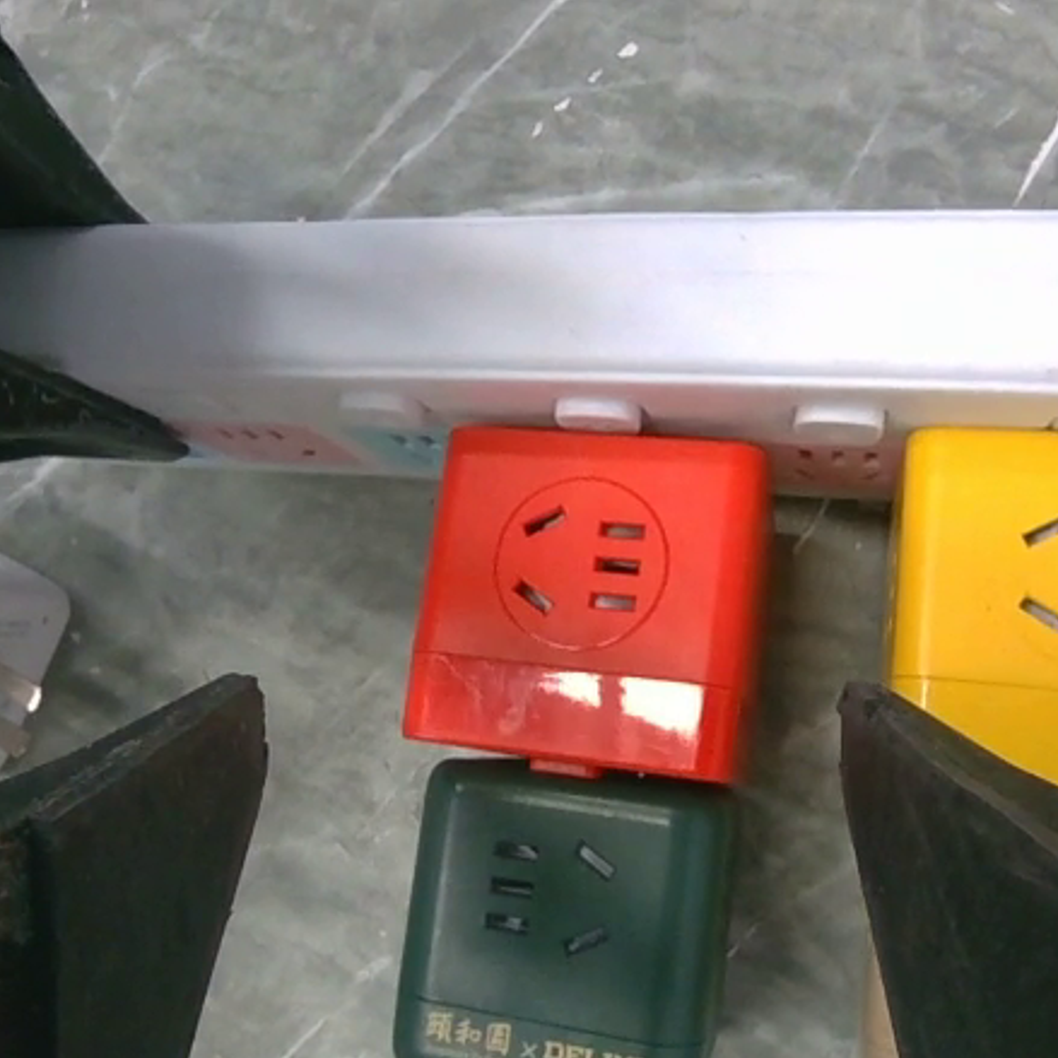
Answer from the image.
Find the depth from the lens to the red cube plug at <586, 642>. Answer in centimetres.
18.1
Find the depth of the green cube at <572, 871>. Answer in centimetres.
18.4
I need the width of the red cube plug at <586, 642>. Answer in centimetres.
6.0
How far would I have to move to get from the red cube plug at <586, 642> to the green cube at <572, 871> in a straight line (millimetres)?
41
